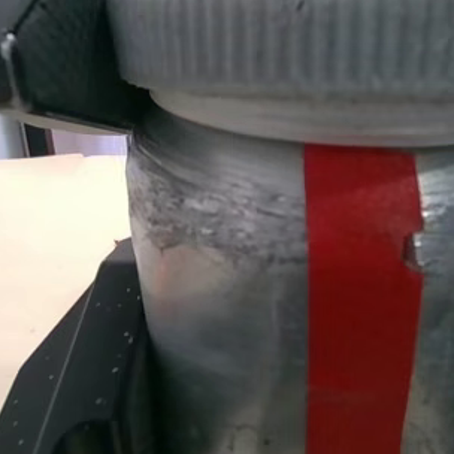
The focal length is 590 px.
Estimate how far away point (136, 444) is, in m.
0.06
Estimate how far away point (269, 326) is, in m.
0.06
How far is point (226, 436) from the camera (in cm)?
6.3
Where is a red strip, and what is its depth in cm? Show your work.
Pixel: (365, 212)
Edge pixels: (309, 354), (413, 355)
Size in pixels = √((413 − 309)² + (355 − 354)²) = 104 px
Real size ≈ 1.0 cm
Depth = focal length × real size ÷ size in pixels = 590 × 1.0 ÷ 104 = 5.7 cm
